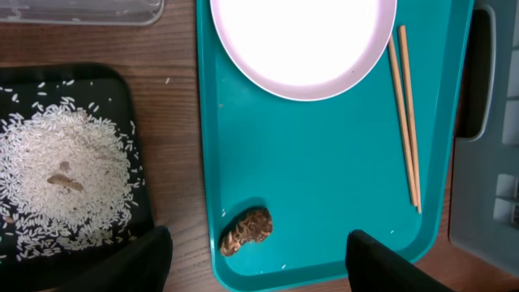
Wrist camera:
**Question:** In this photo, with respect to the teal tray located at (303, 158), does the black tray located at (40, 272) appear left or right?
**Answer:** Left.

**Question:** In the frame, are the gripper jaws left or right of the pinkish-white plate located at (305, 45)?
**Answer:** Left.

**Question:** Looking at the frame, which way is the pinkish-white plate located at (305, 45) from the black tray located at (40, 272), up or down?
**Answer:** Up.

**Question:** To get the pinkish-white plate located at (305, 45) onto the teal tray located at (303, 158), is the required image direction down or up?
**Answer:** Down.

